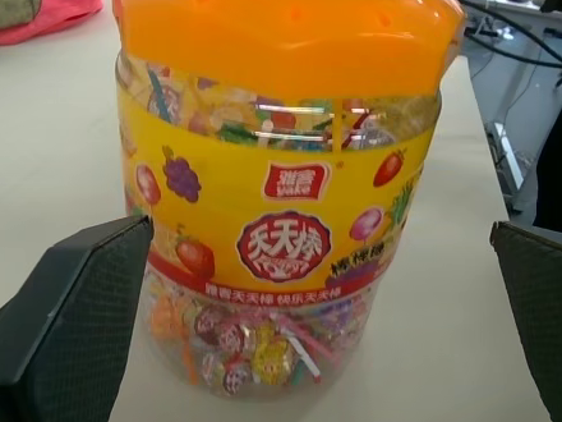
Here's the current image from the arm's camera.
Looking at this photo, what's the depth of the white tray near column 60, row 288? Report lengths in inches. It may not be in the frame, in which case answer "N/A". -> N/A
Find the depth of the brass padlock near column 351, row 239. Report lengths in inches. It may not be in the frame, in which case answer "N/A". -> N/A
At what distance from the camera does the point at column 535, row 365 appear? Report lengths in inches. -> I'd say 3.3 inches.
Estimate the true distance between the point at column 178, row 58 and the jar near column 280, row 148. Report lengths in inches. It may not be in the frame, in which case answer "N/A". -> Looks like 1.6 inches.
